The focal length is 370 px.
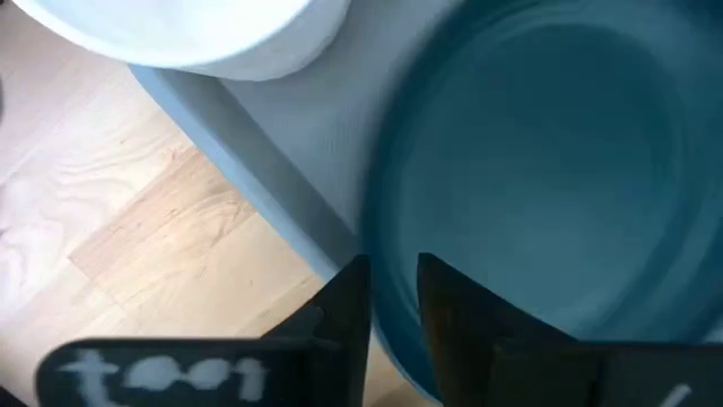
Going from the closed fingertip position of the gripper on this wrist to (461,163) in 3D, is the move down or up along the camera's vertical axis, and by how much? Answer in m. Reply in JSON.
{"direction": "up", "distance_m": 0.039}

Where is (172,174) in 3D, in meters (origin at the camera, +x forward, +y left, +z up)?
(0.178, 0.093, 0.016)

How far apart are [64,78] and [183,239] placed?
0.09 meters

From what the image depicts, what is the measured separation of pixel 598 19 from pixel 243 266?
7.64 inches

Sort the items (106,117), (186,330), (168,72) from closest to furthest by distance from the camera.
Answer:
(168,72) < (106,117) < (186,330)

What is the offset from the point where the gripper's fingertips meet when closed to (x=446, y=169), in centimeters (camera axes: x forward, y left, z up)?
(5.7, -2.8, 3.7)

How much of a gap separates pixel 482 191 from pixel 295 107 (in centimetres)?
9.5

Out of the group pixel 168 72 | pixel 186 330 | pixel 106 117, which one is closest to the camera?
pixel 168 72

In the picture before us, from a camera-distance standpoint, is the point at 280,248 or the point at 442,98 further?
the point at 280,248

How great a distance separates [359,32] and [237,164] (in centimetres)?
7.9

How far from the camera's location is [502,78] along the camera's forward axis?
0.507ft

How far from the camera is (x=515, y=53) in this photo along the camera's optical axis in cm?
15.0

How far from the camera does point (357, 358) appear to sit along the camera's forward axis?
0.06m

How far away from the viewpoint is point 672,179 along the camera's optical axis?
0.17m

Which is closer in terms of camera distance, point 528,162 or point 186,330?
point 528,162

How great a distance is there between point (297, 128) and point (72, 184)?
115 millimetres

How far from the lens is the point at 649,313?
175 millimetres

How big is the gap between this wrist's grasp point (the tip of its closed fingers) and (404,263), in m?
0.06

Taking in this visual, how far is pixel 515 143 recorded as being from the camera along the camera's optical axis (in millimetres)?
164

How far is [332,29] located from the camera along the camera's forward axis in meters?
0.15

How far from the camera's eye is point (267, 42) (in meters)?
0.08

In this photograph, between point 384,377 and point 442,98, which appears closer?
point 442,98

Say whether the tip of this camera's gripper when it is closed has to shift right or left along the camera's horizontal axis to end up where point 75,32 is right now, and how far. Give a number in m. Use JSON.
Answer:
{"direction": "left", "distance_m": 0.069}

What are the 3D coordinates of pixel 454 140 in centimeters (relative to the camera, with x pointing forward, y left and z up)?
(16.3, -4.0, 3.0)

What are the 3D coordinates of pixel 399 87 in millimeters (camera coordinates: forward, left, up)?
(162, -16, 53)

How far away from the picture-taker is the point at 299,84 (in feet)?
0.54

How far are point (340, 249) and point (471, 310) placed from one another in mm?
111
